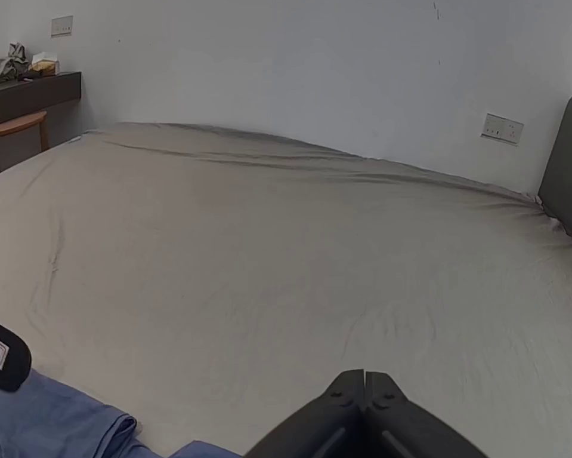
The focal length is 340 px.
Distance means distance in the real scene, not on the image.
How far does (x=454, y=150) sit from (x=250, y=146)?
828mm

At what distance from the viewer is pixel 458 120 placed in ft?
3.946

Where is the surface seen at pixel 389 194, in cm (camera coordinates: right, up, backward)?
(32.1, 11.0, -102.7)

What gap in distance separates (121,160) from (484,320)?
1128 millimetres

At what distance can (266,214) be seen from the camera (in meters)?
0.824

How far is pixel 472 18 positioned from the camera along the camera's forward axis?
3.301 feet

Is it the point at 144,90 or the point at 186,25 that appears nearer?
the point at 186,25

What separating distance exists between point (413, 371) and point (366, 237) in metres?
0.384

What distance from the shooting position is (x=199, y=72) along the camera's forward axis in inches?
53.43

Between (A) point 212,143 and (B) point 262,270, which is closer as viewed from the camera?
(B) point 262,270

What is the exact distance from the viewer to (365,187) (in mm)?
1054

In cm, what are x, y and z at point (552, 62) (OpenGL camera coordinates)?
(104.2, 70.5, -97.4)

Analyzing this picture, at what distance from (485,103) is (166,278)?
4.226 feet

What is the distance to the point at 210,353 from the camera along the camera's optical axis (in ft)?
1.469

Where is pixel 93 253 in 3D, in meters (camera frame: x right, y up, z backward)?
(-0.383, -0.046, -0.616)

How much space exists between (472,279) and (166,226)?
2.220 feet

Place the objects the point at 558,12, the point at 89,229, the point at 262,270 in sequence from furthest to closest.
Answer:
the point at 558,12 > the point at 89,229 > the point at 262,270

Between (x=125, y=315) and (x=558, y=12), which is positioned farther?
(x=558, y=12)

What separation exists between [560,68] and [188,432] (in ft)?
5.385

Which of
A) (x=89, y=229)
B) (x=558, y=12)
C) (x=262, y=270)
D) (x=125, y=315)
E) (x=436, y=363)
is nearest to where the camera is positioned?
(x=436, y=363)

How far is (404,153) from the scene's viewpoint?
1320mm

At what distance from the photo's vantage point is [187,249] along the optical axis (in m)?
0.661

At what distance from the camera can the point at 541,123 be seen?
1.101 metres
